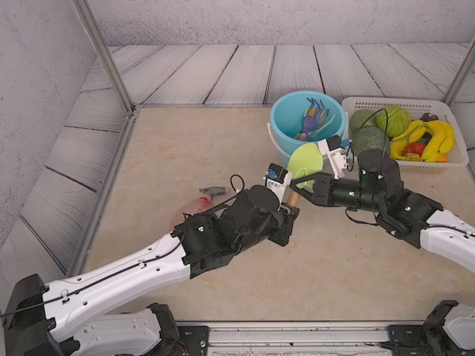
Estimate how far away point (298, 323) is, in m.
0.78
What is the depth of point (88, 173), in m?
1.00
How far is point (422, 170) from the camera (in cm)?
100.9
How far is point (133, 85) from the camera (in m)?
1.21
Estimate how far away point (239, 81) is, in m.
1.18
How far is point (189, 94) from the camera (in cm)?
123.8
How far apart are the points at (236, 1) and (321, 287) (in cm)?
80.8
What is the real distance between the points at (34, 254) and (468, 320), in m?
0.92
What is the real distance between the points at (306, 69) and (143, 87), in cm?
58.8
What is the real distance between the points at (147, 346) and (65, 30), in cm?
80.1
